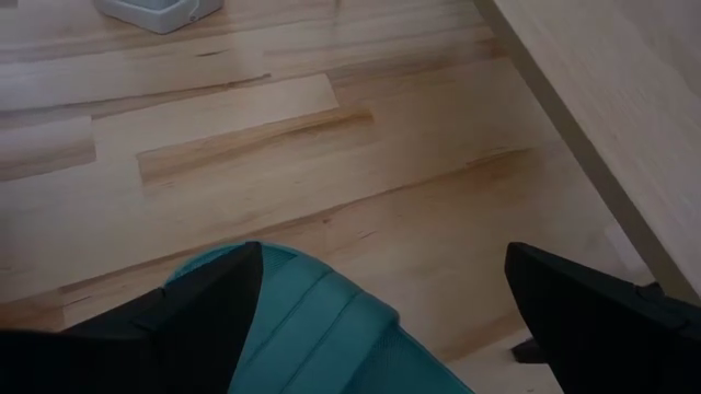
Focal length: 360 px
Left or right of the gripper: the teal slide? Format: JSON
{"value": "left"}
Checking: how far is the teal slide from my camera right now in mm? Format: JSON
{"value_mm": 193}
